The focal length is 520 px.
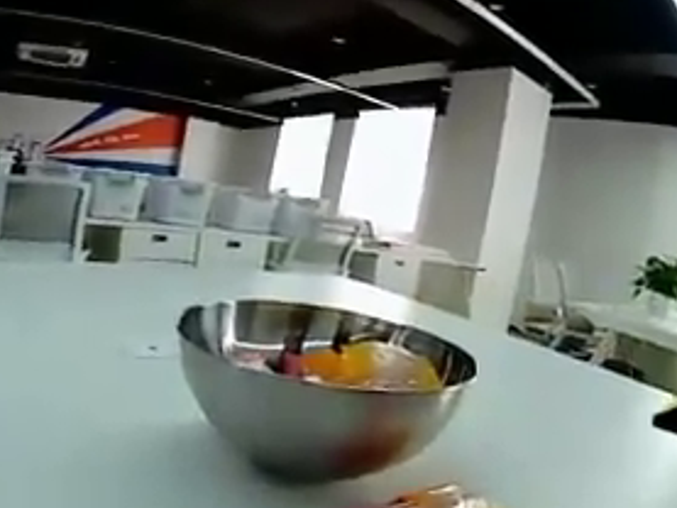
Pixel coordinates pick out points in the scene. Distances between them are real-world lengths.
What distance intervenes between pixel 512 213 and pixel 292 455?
4586 mm

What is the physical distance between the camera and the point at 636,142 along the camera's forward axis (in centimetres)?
442.2

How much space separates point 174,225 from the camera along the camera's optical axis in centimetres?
244.6

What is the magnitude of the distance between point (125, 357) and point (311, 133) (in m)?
6.355

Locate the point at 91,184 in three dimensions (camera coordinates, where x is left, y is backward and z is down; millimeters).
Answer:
(1123, -2160, -349)

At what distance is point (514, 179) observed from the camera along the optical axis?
176.80 inches

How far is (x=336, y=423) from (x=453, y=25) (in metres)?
4.388

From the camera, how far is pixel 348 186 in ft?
20.586

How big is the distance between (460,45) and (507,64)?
1.645ft

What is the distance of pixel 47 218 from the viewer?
2059 mm

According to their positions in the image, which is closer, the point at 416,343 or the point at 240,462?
the point at 240,462

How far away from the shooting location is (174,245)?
96.67 inches

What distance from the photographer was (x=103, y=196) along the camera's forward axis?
2.213 metres

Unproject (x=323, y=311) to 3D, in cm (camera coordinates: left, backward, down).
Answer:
(1.2, -43.2, 4.8)

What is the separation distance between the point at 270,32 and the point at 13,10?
2613mm

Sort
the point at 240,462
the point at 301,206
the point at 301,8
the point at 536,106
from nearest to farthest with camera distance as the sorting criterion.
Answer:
the point at 240,462 < the point at 301,206 < the point at 301,8 < the point at 536,106

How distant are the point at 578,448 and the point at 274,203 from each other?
8.229 ft

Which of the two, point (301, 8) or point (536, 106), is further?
point (536, 106)

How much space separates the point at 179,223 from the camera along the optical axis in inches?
98.65

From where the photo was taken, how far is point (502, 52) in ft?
14.178

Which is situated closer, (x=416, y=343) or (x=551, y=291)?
(x=416, y=343)

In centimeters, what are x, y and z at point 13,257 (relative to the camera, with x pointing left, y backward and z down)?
(141.4, -193.0, -3.8)

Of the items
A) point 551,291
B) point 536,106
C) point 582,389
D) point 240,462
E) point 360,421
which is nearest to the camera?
point 360,421
